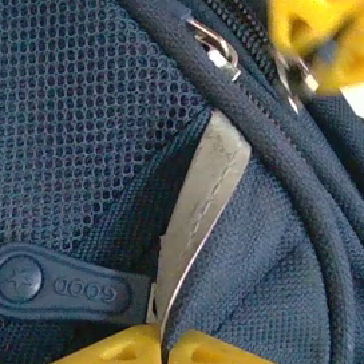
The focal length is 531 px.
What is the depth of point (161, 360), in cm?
7.9
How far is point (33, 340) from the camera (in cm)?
9.0
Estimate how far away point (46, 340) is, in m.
0.090
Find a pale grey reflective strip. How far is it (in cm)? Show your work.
Position in the image: (206, 181)
Endpoints: (153, 323), (234, 127)
Size in pixels = √((234 − 153)² + (323 − 127)²) = 212 px
Real size ≈ 3.6 cm
Distance from the camera = focal length × real size / size in pixels = 531 × 3.6 / 212 = 9.0 cm
